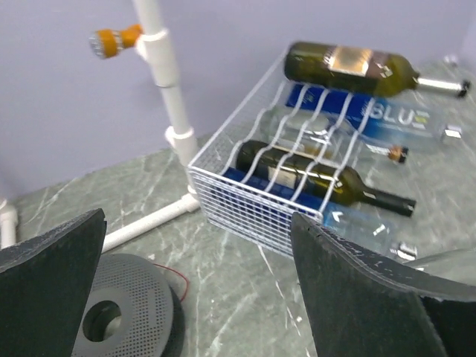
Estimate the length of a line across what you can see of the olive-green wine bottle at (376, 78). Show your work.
Real span ~ 7.0 cm
Edges: (373, 95), (381, 51)
Apparent span = sqrt((381 - 373)**2 + (95 - 51)**2) = 45 px
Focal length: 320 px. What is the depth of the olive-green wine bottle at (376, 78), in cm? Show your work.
Distance from the camera = focal length * real span / apparent span = 320 * 7.0 / 45 = 49.8 cm
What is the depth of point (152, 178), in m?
0.684
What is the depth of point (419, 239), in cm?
49.2
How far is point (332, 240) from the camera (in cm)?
10.6
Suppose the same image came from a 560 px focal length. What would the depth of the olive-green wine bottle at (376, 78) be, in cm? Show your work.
Distance from the camera = focal length * real span / apparent span = 560 * 7.0 / 45 = 87.1 cm
